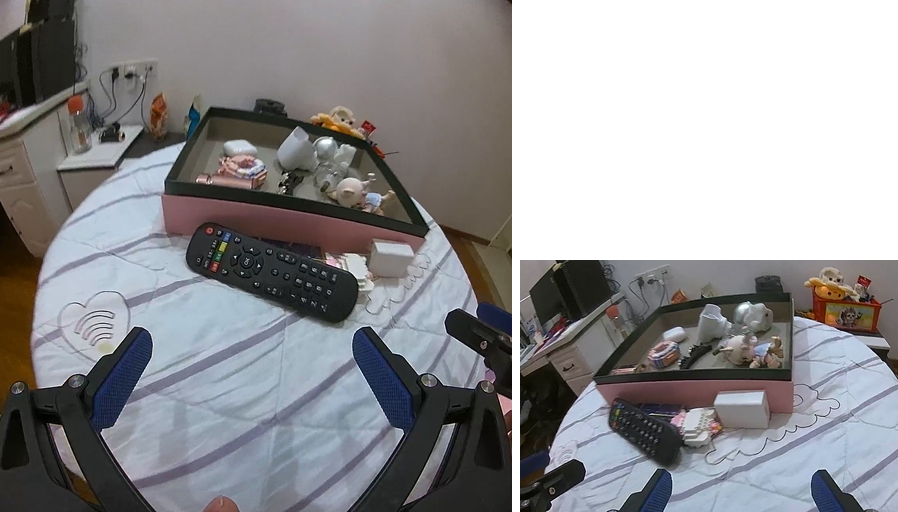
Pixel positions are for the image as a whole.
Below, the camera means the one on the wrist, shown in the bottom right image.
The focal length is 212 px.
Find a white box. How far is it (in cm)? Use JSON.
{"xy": [742, 410], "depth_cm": 20.4}
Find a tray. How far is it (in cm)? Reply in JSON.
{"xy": [697, 388], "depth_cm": 22.7}
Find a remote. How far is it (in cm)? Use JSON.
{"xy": [643, 431], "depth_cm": 22.0}
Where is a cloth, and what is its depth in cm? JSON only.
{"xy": [779, 508], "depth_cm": 16.4}
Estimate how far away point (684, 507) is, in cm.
17.8
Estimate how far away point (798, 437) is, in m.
0.206
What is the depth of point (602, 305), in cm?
88.6
